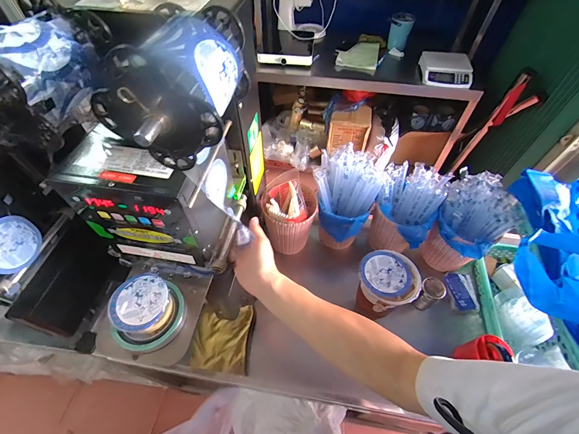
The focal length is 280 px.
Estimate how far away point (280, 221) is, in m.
0.677
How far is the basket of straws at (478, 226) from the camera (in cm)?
69.5
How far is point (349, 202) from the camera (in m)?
0.652
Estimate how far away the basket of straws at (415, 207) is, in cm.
72.6
